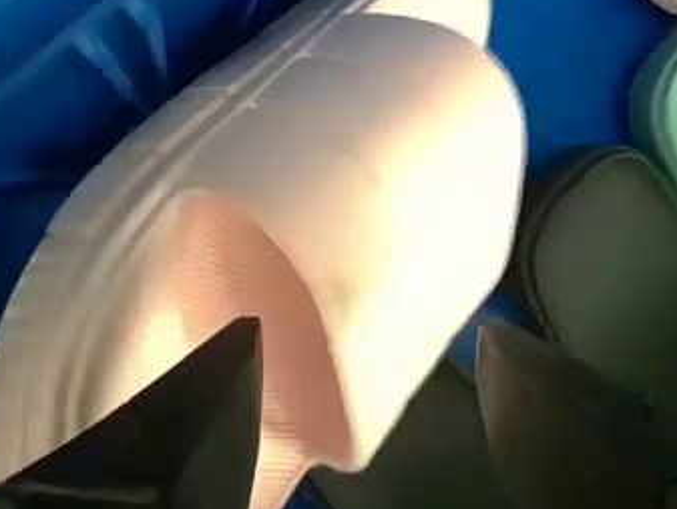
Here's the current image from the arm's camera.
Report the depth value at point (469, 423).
0.291 meters
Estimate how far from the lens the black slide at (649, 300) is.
0.292 meters
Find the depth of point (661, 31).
0.301 meters
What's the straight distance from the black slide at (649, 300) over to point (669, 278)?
0.014 meters
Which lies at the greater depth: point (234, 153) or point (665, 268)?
point (665, 268)
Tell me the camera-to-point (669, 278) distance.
0.293 meters
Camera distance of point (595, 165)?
0.279 meters
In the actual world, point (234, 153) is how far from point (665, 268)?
0.231 meters
